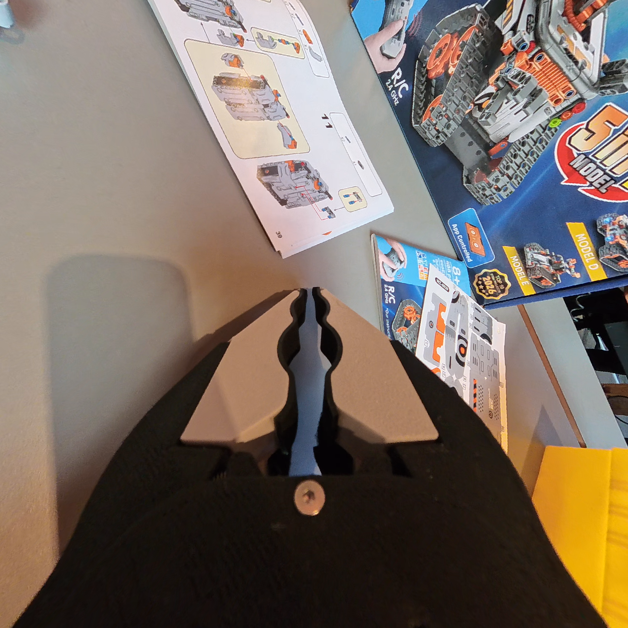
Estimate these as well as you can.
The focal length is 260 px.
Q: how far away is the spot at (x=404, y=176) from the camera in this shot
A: Roughly 24.4cm
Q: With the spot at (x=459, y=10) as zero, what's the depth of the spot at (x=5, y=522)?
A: Roughly -11.5cm
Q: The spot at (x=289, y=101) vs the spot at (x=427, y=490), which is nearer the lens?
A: The spot at (x=427, y=490)
